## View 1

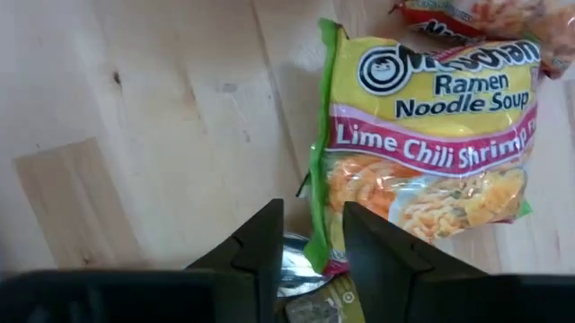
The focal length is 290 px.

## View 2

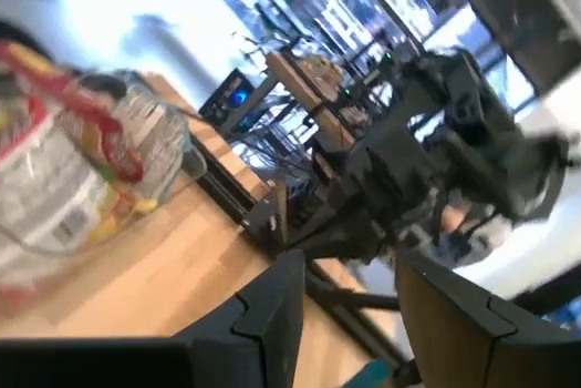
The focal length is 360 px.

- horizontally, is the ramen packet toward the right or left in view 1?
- Right.
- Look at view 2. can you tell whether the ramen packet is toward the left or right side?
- Left.
